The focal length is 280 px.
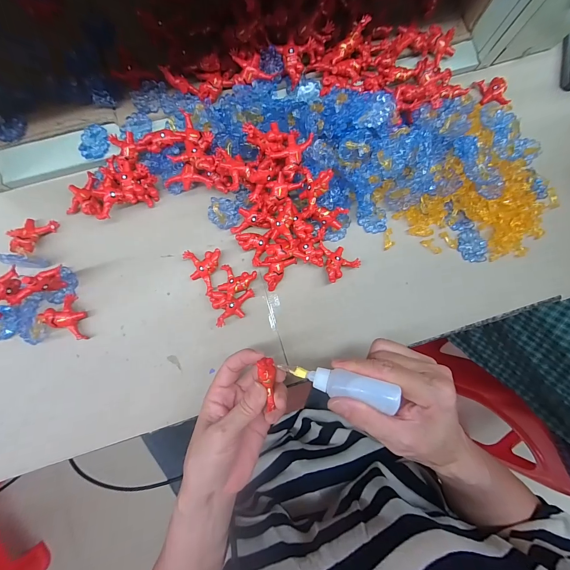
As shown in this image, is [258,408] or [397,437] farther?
[258,408]

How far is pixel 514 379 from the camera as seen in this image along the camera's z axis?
50.5 cm

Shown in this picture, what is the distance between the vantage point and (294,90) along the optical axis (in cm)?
31.3

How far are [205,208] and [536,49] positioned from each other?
433 millimetres

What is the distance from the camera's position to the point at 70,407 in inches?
11.44

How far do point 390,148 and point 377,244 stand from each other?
0.098 meters

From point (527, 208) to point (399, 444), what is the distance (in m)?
0.297

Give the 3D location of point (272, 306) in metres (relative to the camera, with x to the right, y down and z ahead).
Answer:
(-0.014, 0.023, 0.308)

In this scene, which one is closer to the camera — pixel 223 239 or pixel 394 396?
pixel 394 396

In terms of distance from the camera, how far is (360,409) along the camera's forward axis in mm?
204

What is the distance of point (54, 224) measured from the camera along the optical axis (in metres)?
0.305

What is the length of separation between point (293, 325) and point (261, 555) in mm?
203

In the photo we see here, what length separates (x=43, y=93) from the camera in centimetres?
29.8

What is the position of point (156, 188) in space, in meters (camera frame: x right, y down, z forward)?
(-0.141, -0.106, 0.312)

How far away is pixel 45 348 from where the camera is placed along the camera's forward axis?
295mm

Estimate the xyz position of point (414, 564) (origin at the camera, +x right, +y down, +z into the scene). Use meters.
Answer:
(0.091, 0.197, 0.199)

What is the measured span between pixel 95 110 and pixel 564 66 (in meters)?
0.550

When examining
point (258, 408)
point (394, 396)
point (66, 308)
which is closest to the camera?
point (394, 396)

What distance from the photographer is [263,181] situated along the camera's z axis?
0.904 feet

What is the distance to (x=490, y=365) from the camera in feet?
1.758

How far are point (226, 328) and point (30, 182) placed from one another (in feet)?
0.881

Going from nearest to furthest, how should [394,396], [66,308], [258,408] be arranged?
[394,396] < [258,408] < [66,308]
